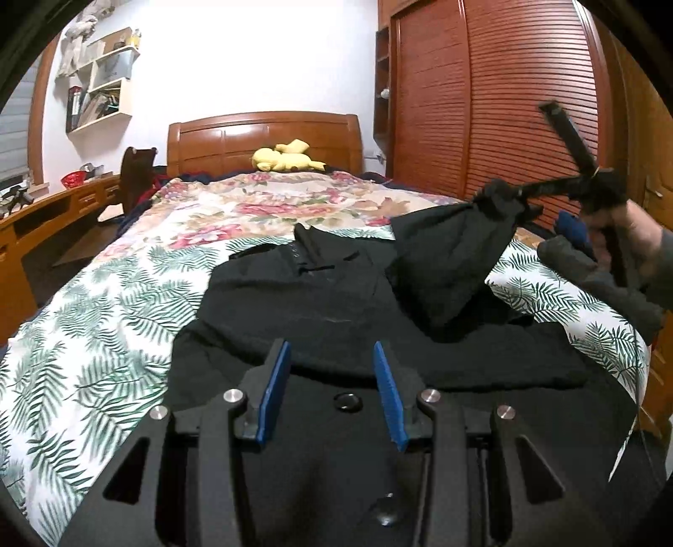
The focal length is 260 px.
**Where along the depth axis is the spot at pixel column 219, row 183, counting from the camera?**
53.0 inches

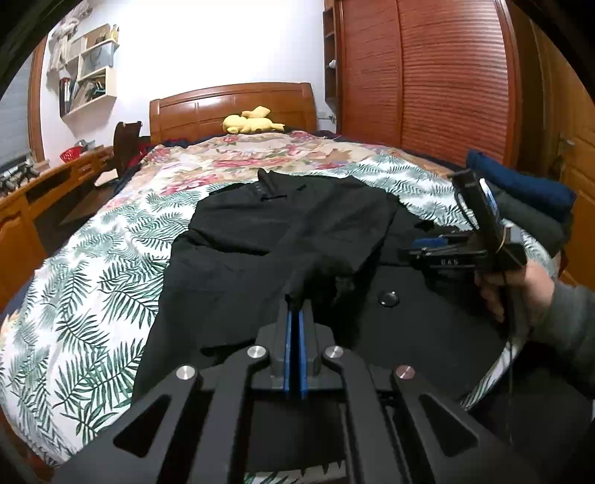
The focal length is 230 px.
**Where along the depth axis is the spot at pixel column 399, row 130, counting from the camera?**
43.1 inches

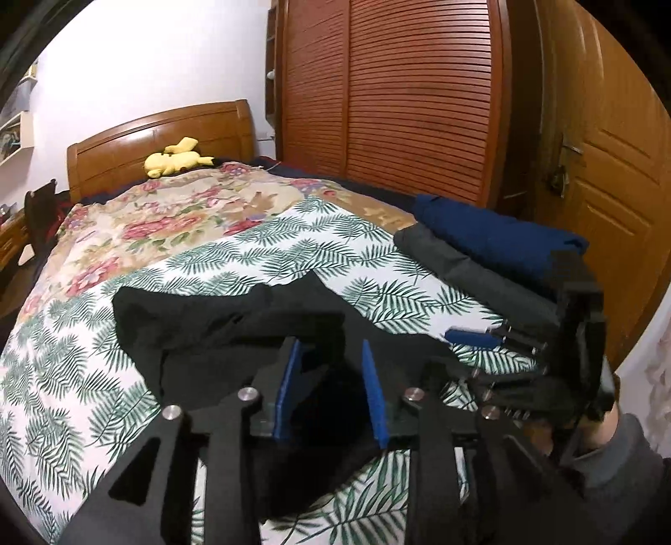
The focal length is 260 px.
**Where along the depth axis is the spot at pixel column 393, row 485, counting from the camera?**
7.6 inches

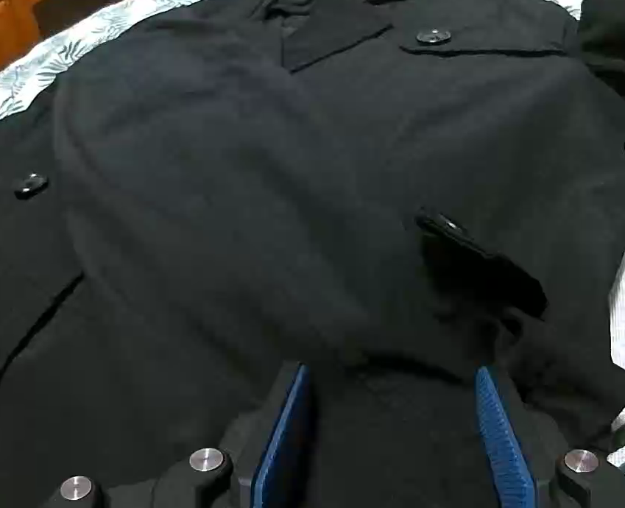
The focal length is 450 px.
**Where along the depth axis is the spot at pixel column 54, row 68, counting from the camera?**
18.1 inches

